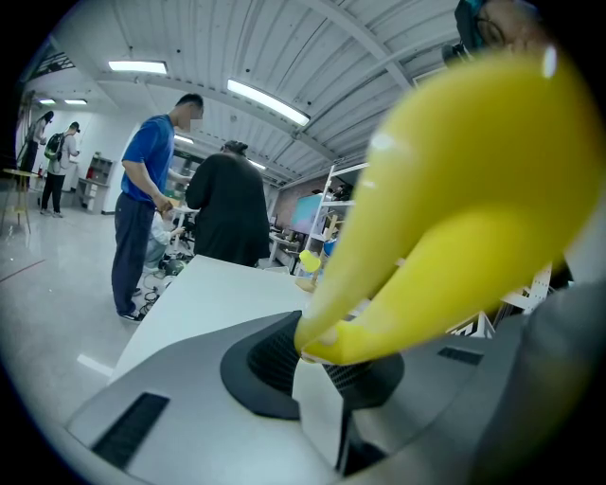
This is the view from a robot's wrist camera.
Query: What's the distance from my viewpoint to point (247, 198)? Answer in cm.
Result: 79.1
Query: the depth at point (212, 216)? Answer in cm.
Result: 69.3
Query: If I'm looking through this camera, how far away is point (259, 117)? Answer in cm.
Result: 196.5
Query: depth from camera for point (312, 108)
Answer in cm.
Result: 172.1
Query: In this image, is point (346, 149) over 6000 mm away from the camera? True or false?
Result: False.
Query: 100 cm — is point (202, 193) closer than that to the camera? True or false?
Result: True.
